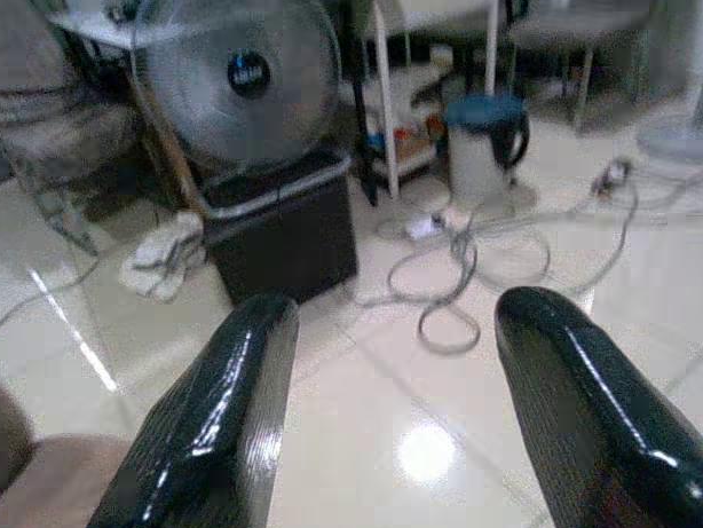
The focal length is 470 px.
* **distance camera to the spot at <227, 260>:** 1095 mm
* **closer to viewer the spot at <142, 67> vs the spot at <166, 300>:** The spot at <142, 67>
* **depth of the spot at <566, 283>:** 1221 mm
